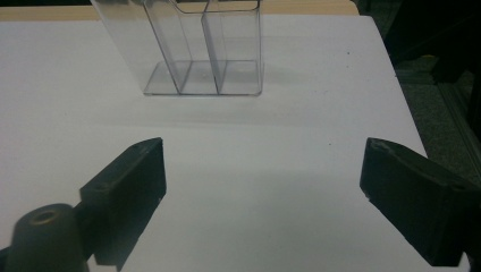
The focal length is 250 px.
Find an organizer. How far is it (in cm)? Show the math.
Pixel: (190, 43)
Opposite edges: (118, 47), (261, 47)
Apparent span = 261 − 118 = 143 px
Physical span ≈ 12.5 cm
Distance from the camera = focal length × physical span ÷ apparent span = 250 × 12.5 ÷ 143 = 21.9 cm
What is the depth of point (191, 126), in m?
0.229
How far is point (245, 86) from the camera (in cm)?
24.1
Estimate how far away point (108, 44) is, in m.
0.333
